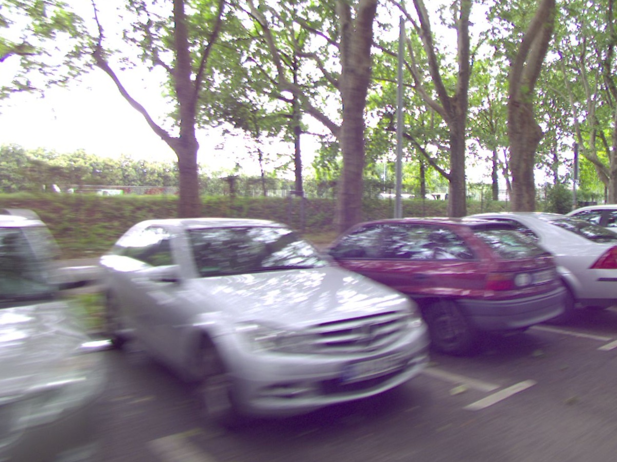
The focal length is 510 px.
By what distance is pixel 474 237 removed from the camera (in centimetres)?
524

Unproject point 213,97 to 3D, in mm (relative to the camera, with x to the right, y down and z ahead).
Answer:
(-4994, -6763, 26698)

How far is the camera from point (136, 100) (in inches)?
628

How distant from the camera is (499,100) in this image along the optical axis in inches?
581

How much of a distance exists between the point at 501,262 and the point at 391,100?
2135 centimetres

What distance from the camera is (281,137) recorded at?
91.3 feet

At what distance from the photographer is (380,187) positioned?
880 inches

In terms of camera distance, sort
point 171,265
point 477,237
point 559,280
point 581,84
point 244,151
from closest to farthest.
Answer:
point 171,265 → point 477,237 → point 559,280 → point 244,151 → point 581,84

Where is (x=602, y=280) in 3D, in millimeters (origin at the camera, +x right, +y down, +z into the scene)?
(3639, 591, 6258)

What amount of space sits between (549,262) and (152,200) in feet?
57.1

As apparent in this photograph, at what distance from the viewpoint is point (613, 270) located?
20.4 ft

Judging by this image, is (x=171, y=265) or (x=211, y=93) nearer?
(x=171, y=265)

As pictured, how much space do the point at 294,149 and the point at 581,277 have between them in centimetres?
2729

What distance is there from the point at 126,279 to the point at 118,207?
47.6 ft

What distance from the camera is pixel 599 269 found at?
628cm

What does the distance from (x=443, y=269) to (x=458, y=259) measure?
188 millimetres

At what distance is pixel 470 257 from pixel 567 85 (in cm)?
3980

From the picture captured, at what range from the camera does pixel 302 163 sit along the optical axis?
3389cm

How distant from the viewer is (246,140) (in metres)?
28.1

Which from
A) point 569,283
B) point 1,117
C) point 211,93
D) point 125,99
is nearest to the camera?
point 569,283

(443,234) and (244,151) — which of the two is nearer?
(443,234)

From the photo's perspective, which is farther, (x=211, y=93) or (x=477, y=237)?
(x=211, y=93)

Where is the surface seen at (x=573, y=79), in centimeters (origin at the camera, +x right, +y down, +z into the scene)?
(2179, -1198, 4079)
